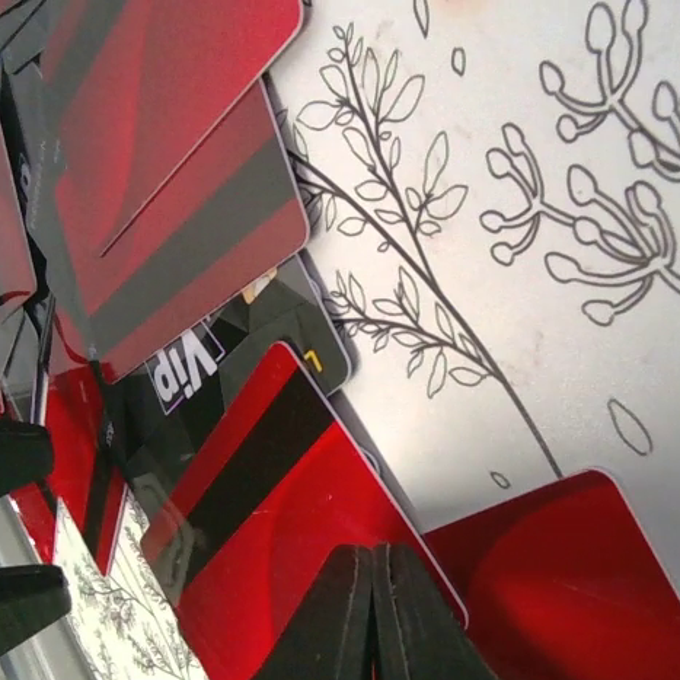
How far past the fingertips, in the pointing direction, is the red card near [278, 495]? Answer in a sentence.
The along-axis distance from the fingertips to the red card near [278, 495] works out to 2.0 cm.
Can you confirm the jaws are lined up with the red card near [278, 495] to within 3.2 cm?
Yep
